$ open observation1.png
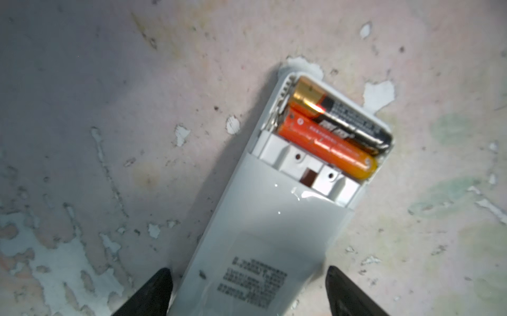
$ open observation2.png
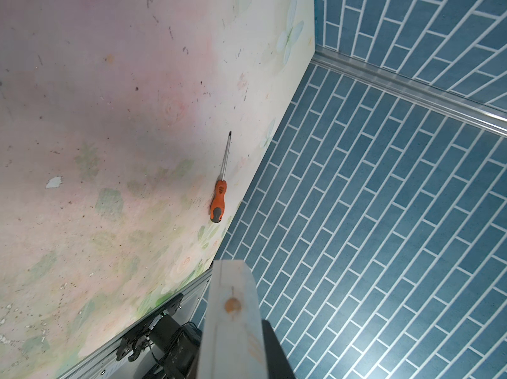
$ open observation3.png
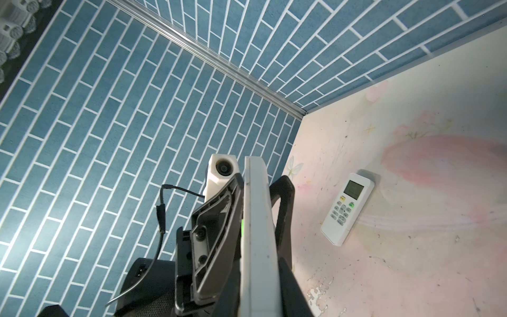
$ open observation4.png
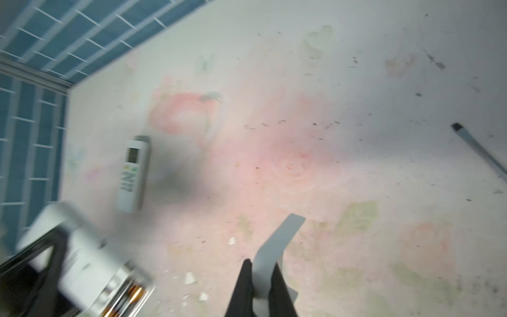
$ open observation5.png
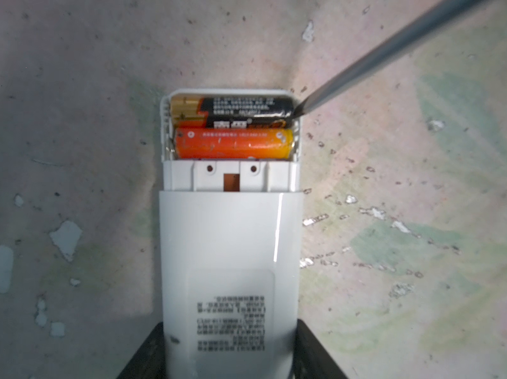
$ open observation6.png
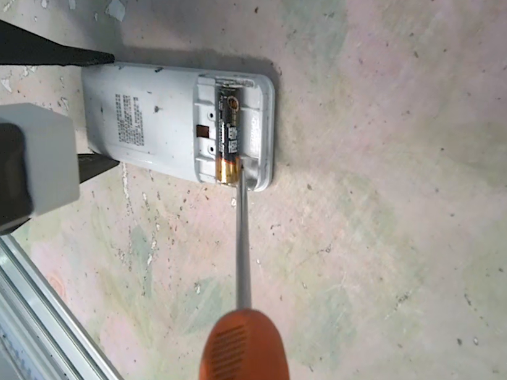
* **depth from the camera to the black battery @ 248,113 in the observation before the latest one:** 7.9cm.
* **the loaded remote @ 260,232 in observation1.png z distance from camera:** 7.3cm.
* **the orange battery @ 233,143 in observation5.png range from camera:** 7.7cm.
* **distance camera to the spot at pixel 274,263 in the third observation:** 7.5cm.
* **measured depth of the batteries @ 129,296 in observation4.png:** 16.6cm.
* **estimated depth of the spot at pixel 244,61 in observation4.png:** 28.8cm.
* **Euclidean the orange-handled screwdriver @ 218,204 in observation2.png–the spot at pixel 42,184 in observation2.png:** 32.4cm.
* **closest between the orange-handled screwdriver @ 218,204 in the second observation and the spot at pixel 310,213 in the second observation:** The orange-handled screwdriver @ 218,204 in the second observation.
